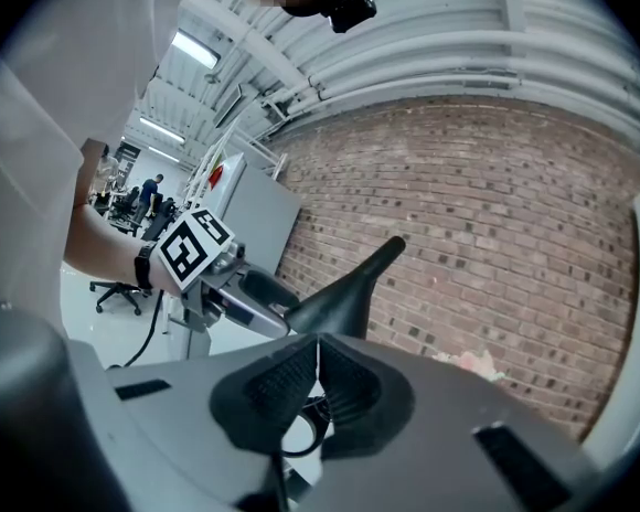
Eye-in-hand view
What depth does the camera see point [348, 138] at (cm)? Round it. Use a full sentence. From where the picture was taken, point [348, 138] is about 115 cm away.
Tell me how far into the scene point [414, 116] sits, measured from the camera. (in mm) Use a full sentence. The camera sees point [414, 116] at a depth of 844 mm.
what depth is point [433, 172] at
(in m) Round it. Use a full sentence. Seen from the camera, point [433, 172] lies at a depth of 0.74 m.
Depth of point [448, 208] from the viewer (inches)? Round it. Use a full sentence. Along the camera's viewing axis, point [448, 208] is 26 in out.
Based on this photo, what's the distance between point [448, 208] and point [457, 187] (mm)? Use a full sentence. The 3D distance between point [448, 208] and point [457, 187] comes to 129 mm.
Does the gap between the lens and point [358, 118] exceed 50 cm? yes
